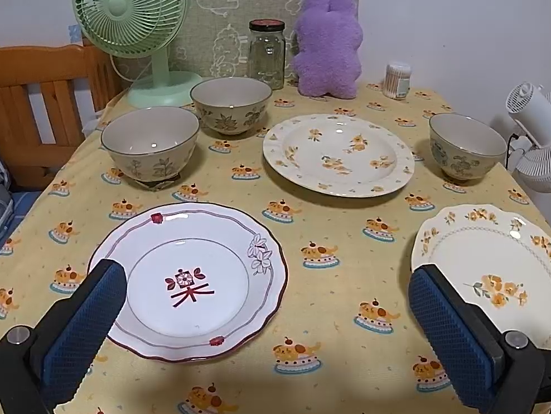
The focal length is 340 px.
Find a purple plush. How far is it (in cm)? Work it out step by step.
Position in the image: (328, 48)
Endpoints: (292, 43), (360, 46)
Apparent size = √((360 − 292)² + (46 − 43)²) = 68 px
Real size ≈ 13.8 cm
Distance from the camera = focal length × real size / apparent size = 340 × 13.8 / 68 = 69.0 cm
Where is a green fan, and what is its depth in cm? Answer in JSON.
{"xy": [131, 19], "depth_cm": 48.5}
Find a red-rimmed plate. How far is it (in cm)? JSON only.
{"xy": [187, 281], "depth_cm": 29.7}
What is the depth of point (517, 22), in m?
0.657
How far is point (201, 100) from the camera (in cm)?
52.5
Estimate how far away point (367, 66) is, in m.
0.751
